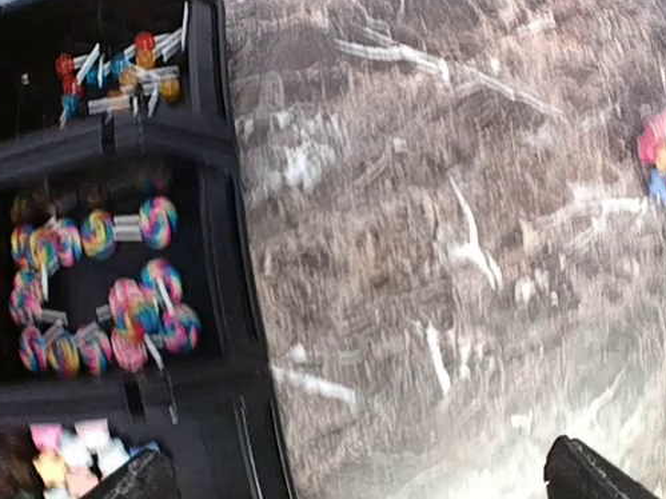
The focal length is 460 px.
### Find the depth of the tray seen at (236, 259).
Depth: 233 millimetres.

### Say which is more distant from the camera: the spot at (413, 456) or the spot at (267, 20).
That would be the spot at (267, 20).

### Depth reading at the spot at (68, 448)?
Looks like 231 millimetres.

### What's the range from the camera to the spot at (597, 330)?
Approximately 267 millimetres.

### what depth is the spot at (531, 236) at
That's 276 millimetres.

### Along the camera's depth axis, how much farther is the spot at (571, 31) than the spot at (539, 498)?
About 59 millimetres further away.

